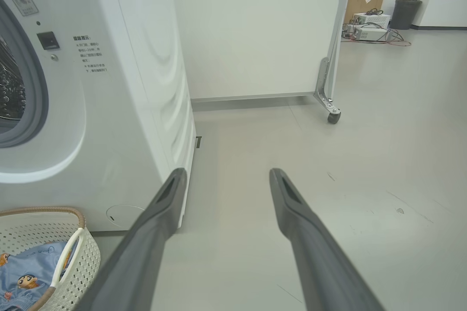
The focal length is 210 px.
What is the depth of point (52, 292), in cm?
32.4
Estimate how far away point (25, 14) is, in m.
0.248
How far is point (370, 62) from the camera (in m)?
1.473
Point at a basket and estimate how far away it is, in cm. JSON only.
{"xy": [13, 230], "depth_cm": 47.7}
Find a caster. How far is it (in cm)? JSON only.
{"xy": [334, 118], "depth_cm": 88.5}
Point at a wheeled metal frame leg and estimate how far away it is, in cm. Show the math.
Location: (320, 95)
Opposite edges: (319, 67), (331, 123)
Span in pixels = sqrt((331 - 319)^2 + (123 - 67)^2) = 57 px
Real span: about 24.7 cm
Depth = focal length * real span / span in pixels = 210 * 24.7 / 57 = 91.0 cm
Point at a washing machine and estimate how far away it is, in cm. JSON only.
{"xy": [68, 123], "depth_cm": 34.6}
